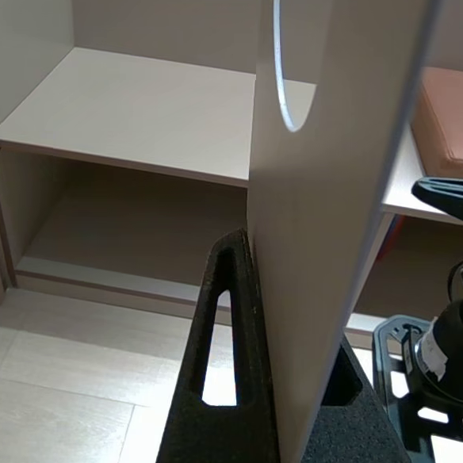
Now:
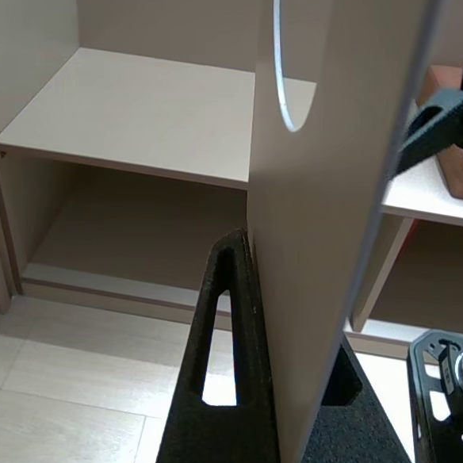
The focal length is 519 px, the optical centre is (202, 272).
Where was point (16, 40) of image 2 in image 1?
[10, 40]
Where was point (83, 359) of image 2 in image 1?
[75, 349]
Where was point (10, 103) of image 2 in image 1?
[5, 100]
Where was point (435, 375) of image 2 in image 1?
[397, 356]
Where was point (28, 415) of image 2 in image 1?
[20, 403]
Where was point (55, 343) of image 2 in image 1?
[47, 334]
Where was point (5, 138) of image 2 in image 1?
[0, 134]
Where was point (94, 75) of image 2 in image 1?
[88, 74]
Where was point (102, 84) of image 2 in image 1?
[95, 82]
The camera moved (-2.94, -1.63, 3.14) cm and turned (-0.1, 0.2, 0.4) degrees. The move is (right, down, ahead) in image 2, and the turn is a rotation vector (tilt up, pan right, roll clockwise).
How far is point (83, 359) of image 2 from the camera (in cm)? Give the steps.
Match in image 1: (75, 349)
Lens distortion: small
Corrected for the turn = (75, 349) rotated by (0.1, -0.2, -0.4) degrees = (74, 349)
Shift in y = 349 − 359 = -10 px
Pixels from centre = 349 − 272 = 77 px
Depth = (focal length × move down − pixels from centre × move ahead) ÷ shift = (519 × (-1.63) − 77 × 3.14) ÷ (-10) = (-845.97 − 241.78) ÷ (-10) = -1087.75 ÷ (-10) = 108.8 cm
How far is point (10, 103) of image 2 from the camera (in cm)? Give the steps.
Match in image 1: (5, 100)
Lens distortion: small
Corrected for the turn = (5, 100) rotated by (0.1, -0.2, -0.4) degrees = (2, 100)
Shift in x = 2 − 10 = -8 px, too small to triangulate
Depth by eye ≈ 97.0 cm
